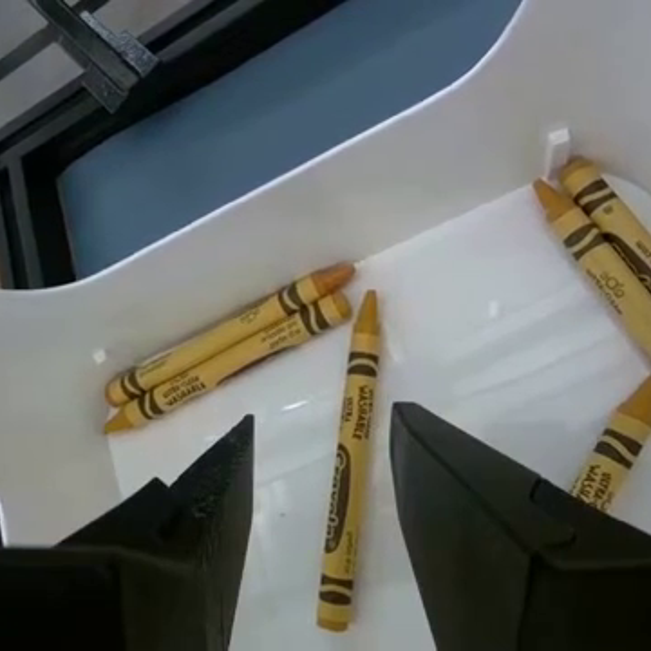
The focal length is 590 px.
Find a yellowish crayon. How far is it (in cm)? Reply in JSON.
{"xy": [319, 315], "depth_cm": 17.3}
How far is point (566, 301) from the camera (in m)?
0.154
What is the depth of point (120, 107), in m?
0.222
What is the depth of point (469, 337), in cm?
16.3
